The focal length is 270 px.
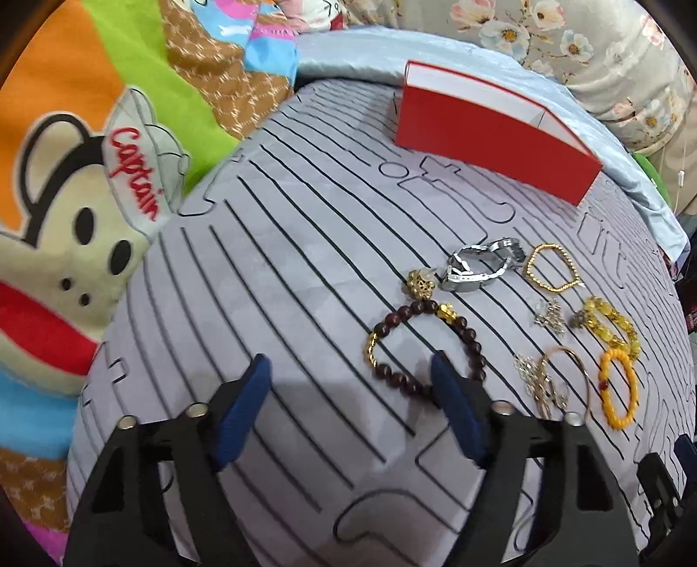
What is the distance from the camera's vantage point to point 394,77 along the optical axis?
1.066ft

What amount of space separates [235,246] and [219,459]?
12.7 cm

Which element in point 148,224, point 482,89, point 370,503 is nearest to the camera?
point 370,503

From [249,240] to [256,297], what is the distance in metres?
0.040

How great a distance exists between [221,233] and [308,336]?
0.299ft

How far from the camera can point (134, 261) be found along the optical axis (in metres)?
0.146

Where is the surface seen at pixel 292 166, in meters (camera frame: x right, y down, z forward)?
(-0.046, -0.094, 0.199)

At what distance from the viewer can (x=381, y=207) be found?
179 mm

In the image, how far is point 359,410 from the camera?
113 millimetres

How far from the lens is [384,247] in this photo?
6.36 inches

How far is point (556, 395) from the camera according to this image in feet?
0.375

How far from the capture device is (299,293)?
0.142 metres

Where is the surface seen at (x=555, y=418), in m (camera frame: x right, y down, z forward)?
(0.121, 0.079, 0.107)

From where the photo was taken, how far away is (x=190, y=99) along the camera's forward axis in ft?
0.664

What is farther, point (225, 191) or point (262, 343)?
point (225, 191)

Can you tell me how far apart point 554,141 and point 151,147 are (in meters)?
0.348

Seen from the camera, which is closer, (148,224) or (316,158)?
(148,224)
